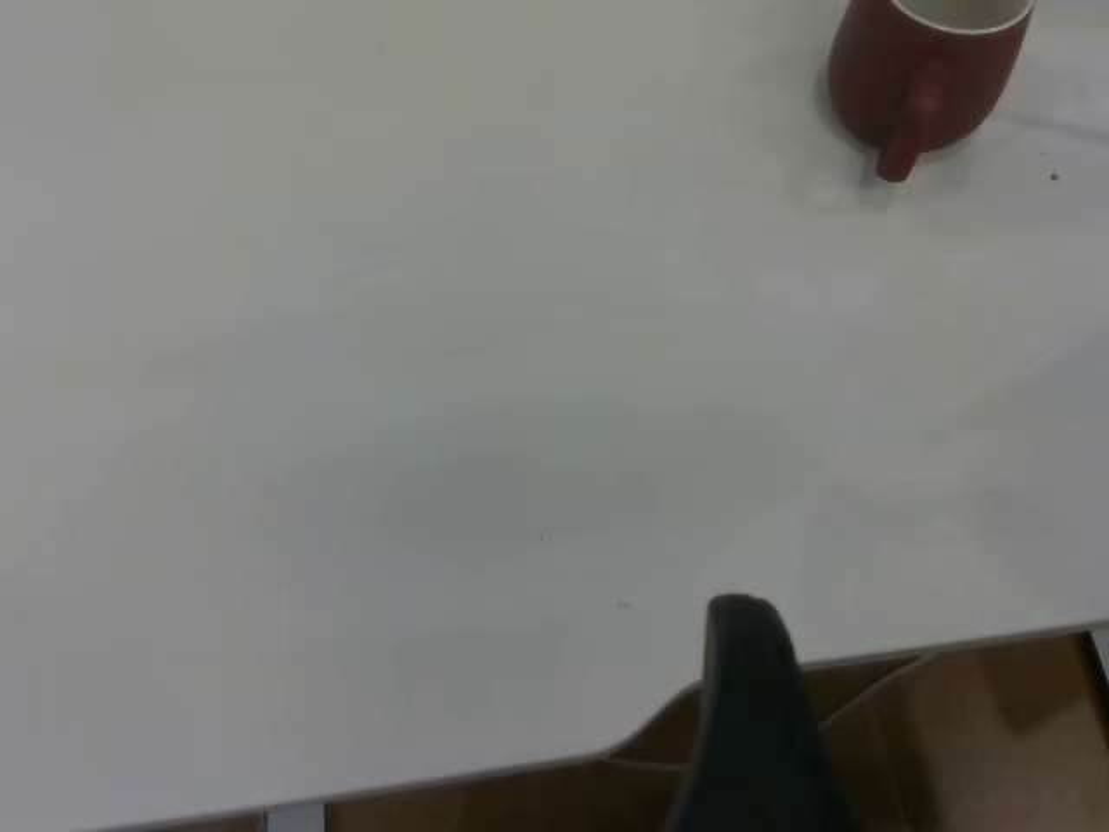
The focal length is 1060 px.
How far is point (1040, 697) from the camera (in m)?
1.327
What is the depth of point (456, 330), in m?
0.526
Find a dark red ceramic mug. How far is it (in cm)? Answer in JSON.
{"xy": [919, 68], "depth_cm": 51.3}
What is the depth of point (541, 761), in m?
0.440
